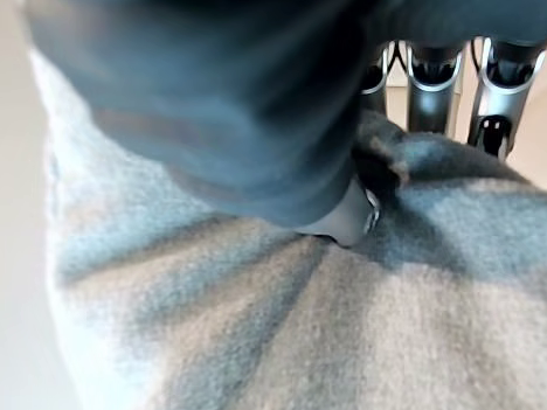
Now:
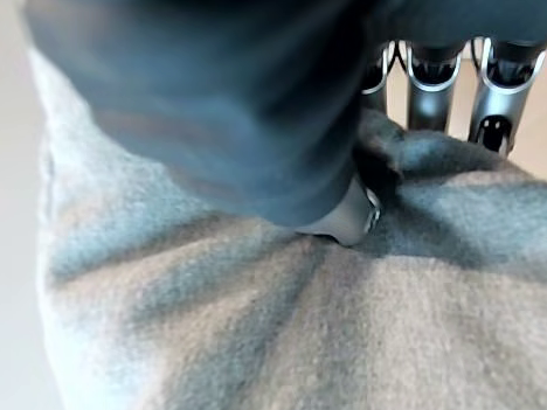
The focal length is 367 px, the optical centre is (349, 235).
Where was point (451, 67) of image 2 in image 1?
on the gripper
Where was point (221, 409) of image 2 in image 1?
moved
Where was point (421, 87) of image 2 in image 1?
on the gripper
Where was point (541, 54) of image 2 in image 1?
on the gripper
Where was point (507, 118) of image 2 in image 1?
on the gripper
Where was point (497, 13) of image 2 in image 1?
on the gripper
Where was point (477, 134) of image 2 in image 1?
on the gripper
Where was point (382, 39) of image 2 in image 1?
on the gripper
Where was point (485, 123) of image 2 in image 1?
on the gripper
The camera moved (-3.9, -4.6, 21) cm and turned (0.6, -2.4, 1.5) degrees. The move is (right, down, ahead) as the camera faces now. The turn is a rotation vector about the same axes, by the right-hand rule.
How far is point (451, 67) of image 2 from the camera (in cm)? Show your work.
Match in image 1: it moves with the camera, so can't triangulate
Depth ≈ 11.2 cm
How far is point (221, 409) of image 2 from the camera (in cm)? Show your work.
Match in image 1: it moved, so can't triangulate
Depth ≈ 7.5 cm
